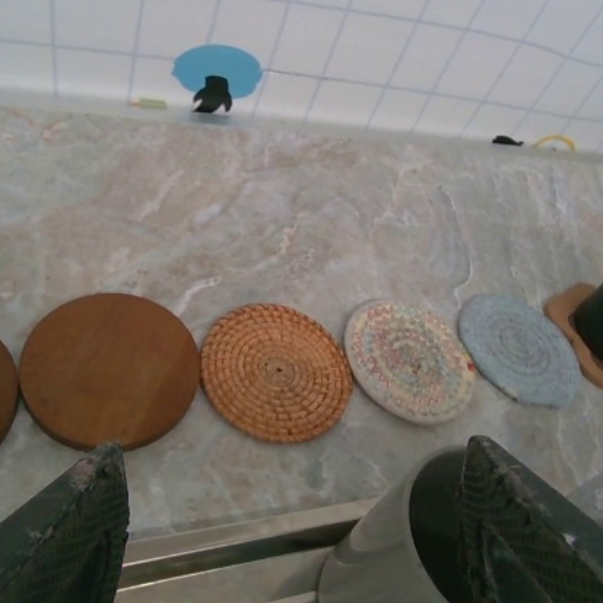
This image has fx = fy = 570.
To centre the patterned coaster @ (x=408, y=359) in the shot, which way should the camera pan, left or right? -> Right.
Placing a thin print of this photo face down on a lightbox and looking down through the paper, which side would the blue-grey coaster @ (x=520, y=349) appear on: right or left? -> Left.
